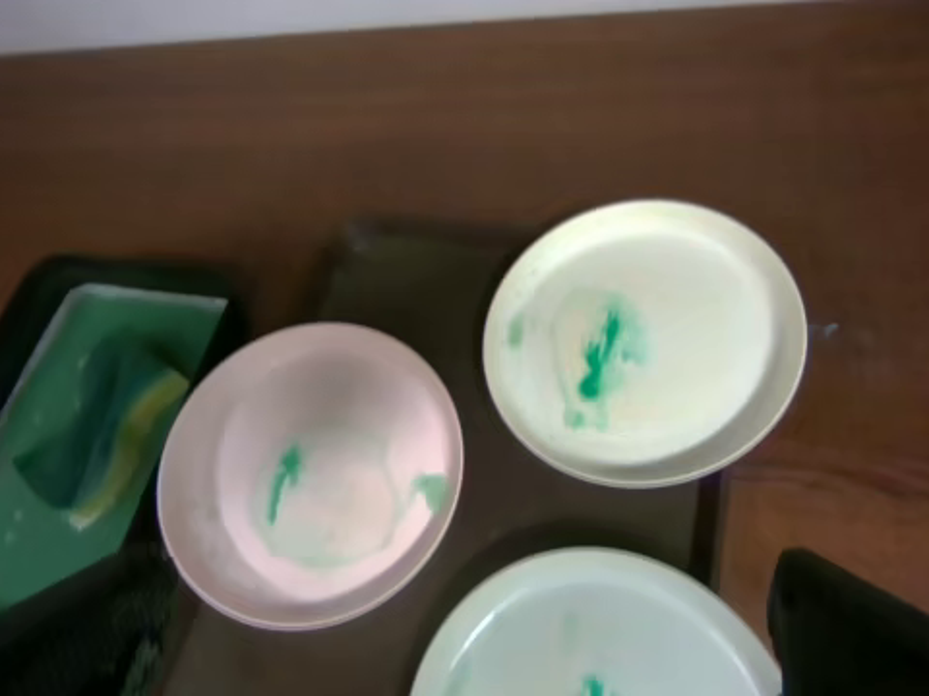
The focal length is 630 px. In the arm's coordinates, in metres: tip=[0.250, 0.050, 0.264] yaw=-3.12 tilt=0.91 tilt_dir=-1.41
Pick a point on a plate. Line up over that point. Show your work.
Plate: pixel (310, 476)
Where the gripper would land: (556, 640)
Gap right in the picture ≈ -0.151 m
Gap up in the picture ≈ 0.095 m
Picture right, in the arm's axes = (cos(yaw), sin(yaw)) = (cos(-3.12), sin(-3.12)) = (-1.000, -0.022)
Picture up, in the arm's axes = (-sin(yaw), cos(yaw)) = (0.022, -1.000)
Move = gap right · picture right + gap up · picture up = -0.151 · (-1.000, -0.022) + 0.095 · (0.022, -1.000) = (0.153, -0.092) m
New position = tip + move = (0.250, 0.050) + (0.153, -0.092) = (0.403, -0.042) m
Distance to move = √(0.153² + (-0.092)²) = 0.179 m
Lined up before moving (within 0.02 m)? 0.179 ≥ 0.02, so no
